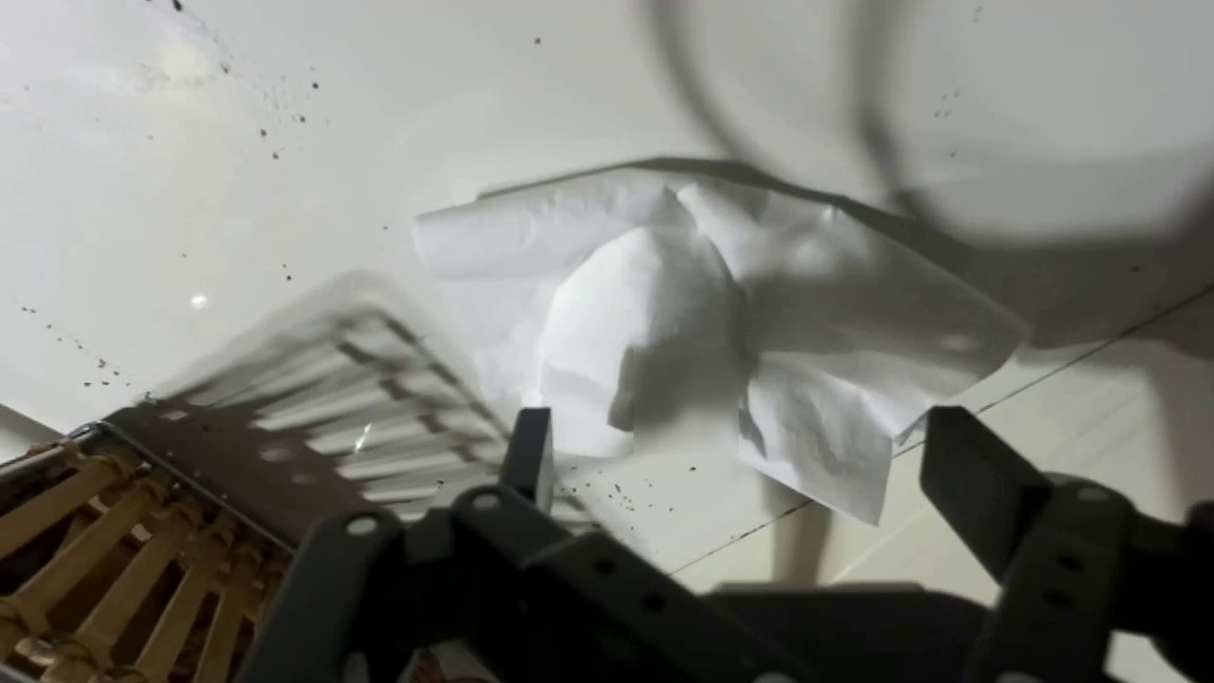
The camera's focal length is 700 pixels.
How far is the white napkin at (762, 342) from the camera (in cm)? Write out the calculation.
Physical span ≈ 15.4 cm
Edge pixels: (425, 265), (962, 389)
Span in the image = √((962 − 425)² + (389 − 265)²) = 551 px
Distance = focal length × physical span ÷ span in the image = 700 × 15.4 ÷ 551 = 19.6 cm
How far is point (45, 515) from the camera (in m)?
0.19
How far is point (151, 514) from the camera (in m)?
0.23
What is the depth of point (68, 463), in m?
0.22
